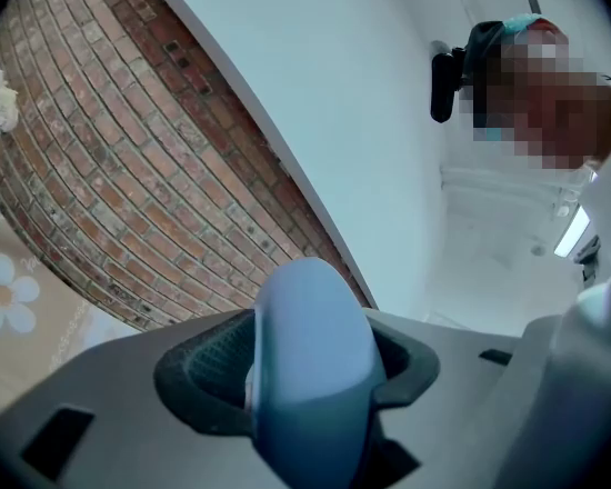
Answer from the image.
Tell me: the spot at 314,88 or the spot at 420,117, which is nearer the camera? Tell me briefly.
The spot at 314,88 is the nearer one.

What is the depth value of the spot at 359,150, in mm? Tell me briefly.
609 millimetres from the camera.

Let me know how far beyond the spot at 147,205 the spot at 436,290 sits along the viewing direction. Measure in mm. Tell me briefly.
Close to 2310 millimetres.

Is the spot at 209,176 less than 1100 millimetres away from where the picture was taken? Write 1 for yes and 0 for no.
1

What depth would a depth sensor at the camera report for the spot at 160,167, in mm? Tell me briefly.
Its depth is about 371 millimetres.

